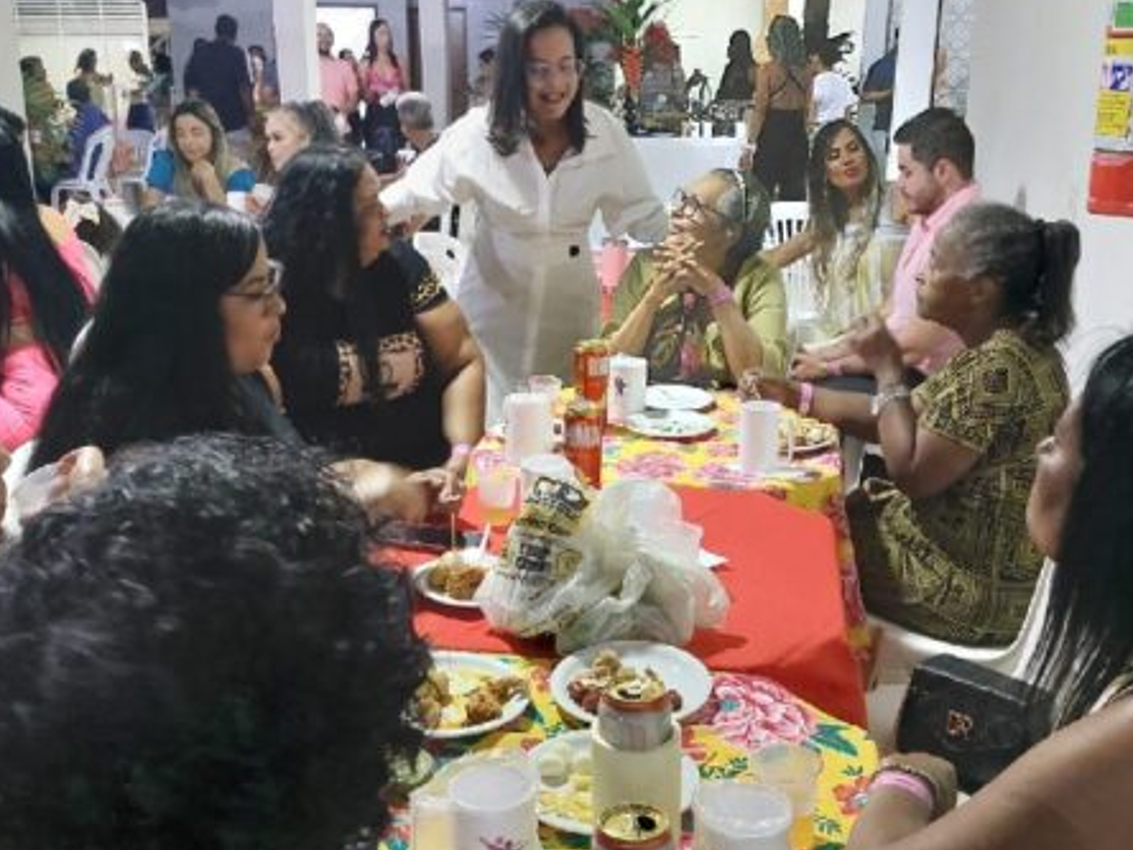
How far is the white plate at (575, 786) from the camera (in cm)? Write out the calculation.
Edges: (538, 793), (697, 766)
Real size ≈ 17.3 cm
Size in pixels = √((697 − 538)² + (793 − 766)²) = 161 px
Focal length ≈ 1210 px
Depth = focal length × real size / size in pixels = 1210 × 17.3 / 161 = 130.0 cm
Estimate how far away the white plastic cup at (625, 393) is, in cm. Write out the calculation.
Edges: (626, 354), (623, 424)
Real size ≈ 16.2 cm
Size in pixels = √((626 − 623)² + (424 − 354)²) = 70 px
Depth = focal length × real size / size in pixels = 1210 × 16.2 / 70 = 280.0 cm
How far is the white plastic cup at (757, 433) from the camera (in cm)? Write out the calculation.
Edges: (758, 399), (756, 477)
Real size ≈ 15.8 cm
Size in pixels = √((758 − 756)² + (477 − 399)²) = 78 px
Depth = focal length × real size / size in pixels = 1210 × 15.8 / 78 = 245.1 cm
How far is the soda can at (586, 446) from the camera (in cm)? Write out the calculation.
Edges: (587, 398), (583, 482)
Real size ≈ 15.3 cm
Size in pixels = √((587 − 583)² + (482 − 398)²) = 84 px
Depth = focal length × real size / size in pixels = 1210 × 15.3 / 84 = 220.4 cm
